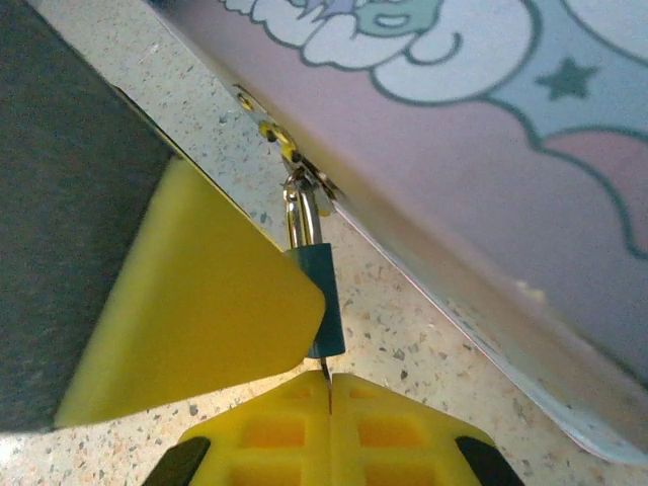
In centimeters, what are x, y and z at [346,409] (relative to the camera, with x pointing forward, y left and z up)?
(7.3, -0.4, -3.0)

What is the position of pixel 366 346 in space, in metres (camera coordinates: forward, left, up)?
(0.119, -0.012, -0.030)

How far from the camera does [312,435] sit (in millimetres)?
65

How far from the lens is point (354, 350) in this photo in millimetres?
120

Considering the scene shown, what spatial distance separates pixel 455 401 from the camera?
0.338 feet

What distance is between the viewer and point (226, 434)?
65 mm

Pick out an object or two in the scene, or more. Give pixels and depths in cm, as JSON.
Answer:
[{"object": "tin", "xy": [486, 152], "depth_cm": 4.5}, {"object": "key", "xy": [326, 378], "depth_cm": 8.7}, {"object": "padlock", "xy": [330, 324], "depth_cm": 8.8}]

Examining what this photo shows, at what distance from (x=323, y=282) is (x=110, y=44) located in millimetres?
323

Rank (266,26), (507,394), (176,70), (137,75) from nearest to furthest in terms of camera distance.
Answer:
(266,26), (507,394), (176,70), (137,75)

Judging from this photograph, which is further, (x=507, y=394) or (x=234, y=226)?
(x=507, y=394)

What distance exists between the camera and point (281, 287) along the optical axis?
0.215ft

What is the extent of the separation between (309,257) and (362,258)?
4.6 centimetres

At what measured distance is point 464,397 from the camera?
103mm

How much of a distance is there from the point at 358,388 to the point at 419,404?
0.044 feet

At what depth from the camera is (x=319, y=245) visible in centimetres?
9.0

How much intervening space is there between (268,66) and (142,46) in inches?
10.65

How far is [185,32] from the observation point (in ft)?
0.30

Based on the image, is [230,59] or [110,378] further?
[230,59]
